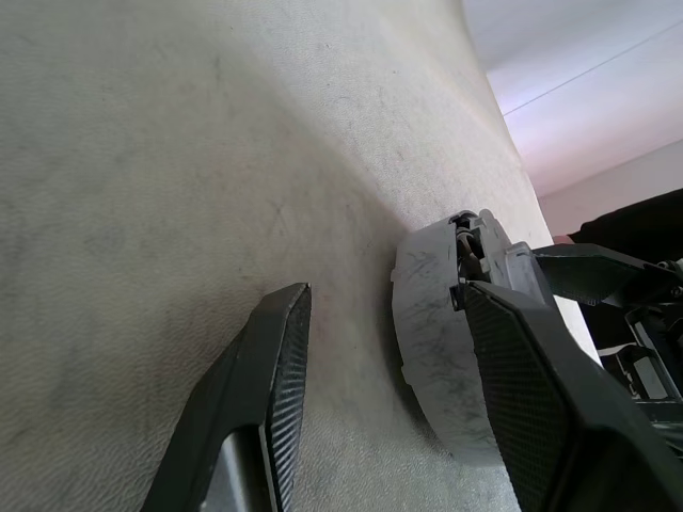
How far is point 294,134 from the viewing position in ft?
0.47

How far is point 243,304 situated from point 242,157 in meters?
0.04

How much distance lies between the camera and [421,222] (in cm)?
20.8

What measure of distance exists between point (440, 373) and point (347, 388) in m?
0.03

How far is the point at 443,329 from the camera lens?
131 mm

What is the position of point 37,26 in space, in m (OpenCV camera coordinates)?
(-0.063, -0.048, 0.086)

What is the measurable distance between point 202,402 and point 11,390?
0.091 ft

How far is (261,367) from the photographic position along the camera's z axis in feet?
0.23

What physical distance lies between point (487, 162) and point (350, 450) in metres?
0.34

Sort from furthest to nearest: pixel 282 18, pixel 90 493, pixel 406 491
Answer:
pixel 282 18 → pixel 406 491 → pixel 90 493

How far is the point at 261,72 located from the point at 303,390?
0.11m

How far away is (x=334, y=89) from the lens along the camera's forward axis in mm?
185

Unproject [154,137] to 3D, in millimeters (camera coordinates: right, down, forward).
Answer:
(-44, -28, 98)

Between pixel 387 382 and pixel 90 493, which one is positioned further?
pixel 387 382

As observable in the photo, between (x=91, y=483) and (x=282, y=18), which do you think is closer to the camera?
(x=91, y=483)

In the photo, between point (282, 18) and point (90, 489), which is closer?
point (90, 489)

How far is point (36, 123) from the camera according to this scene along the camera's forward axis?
0.08 meters

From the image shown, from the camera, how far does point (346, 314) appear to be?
13.0cm

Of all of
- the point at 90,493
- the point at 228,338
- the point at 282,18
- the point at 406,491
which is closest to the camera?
the point at 90,493

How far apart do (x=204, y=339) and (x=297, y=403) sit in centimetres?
2.3

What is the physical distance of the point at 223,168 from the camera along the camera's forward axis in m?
0.11

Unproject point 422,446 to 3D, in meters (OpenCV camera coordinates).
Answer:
(0.025, 0.060, 0.133)

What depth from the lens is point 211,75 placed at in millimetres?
122
